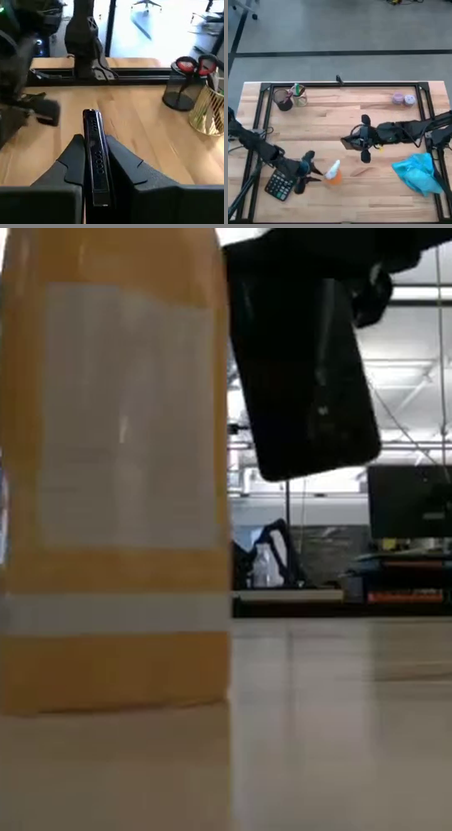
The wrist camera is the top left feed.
Question: Range to the spot at <132, 150> (metres)? Number only.
Answer: 0.421

Question: Could you work out the distance between the spot at <145, 131> and the phone @ <95, 153> (metres)? Number only.
Answer: 0.394

Question: Give the depth of the phone @ <95, 153> relative to the camera. In metres, please. Number only.
Answer: 0.085

Question: How far would I have to move to get from the spot at <133, 84> to the spot at <147, 24> in a straight line (metres)? Number only.
Answer: 3.828

Question: depth of the spot at <133, 84>
In metres, please. Number only.
Answer: 0.619

Question: Who's closer to the camera, the spot at <145, 131> or the spot at <200, 48>?
Answer: spot at <145, 131>

